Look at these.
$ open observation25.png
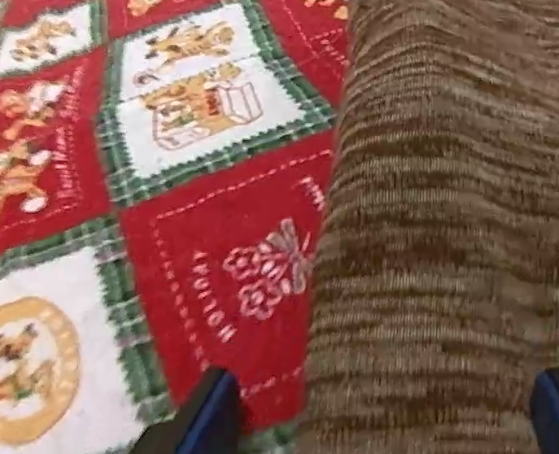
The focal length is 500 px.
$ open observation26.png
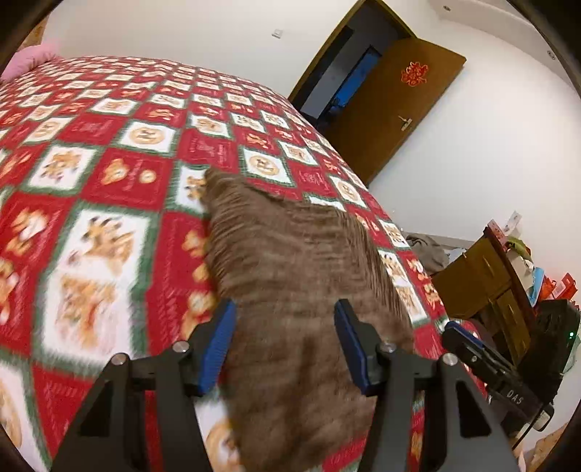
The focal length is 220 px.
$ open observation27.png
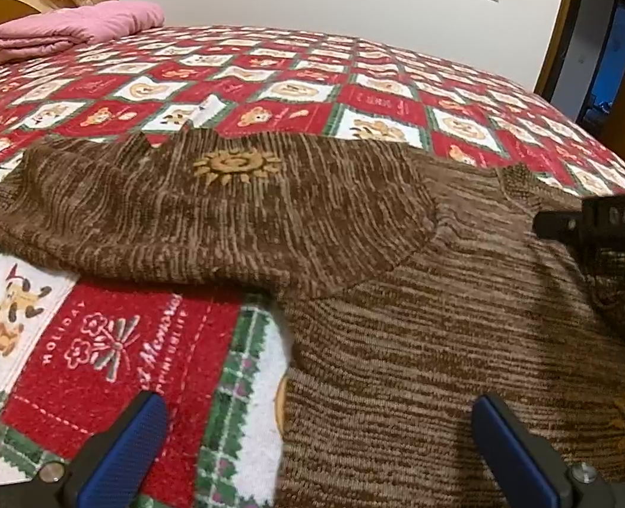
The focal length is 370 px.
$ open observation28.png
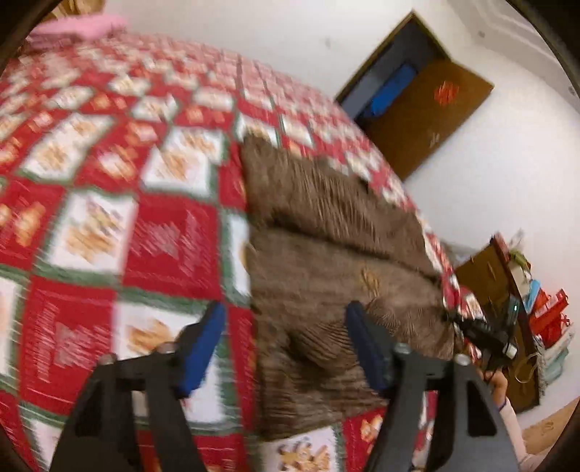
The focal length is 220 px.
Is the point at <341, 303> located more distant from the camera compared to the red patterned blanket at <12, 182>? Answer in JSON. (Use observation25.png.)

{"result": false}

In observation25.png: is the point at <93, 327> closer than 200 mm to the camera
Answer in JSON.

{"result": true}

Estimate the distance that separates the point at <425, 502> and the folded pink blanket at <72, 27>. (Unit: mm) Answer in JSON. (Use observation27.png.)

{"result_mm": 1196}

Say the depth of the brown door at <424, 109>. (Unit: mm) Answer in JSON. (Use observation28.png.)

{"result_mm": 1728}

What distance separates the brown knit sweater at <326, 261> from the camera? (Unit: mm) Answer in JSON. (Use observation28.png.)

{"result_mm": 246}

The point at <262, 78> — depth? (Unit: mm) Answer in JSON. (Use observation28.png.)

{"result_mm": 636}

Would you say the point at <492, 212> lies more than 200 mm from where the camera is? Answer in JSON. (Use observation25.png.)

{"result": false}

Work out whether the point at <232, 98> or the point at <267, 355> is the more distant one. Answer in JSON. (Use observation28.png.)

{"result": "point at <232, 98>"}

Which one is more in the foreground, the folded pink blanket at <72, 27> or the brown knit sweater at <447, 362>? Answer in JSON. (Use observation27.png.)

{"result": "brown knit sweater"}

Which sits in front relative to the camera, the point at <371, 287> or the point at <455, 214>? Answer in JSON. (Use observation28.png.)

{"result": "point at <371, 287>"}

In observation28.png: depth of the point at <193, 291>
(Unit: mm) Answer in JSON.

{"result_mm": 154}

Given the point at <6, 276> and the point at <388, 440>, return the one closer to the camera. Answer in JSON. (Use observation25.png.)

{"result": "point at <388, 440>"}

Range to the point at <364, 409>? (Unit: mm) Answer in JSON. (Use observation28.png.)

{"result_mm": 169}

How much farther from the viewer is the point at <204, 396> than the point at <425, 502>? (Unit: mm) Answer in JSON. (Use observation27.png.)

{"result_mm": 22}

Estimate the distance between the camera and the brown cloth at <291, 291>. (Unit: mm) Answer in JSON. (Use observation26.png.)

{"result_mm": 158}

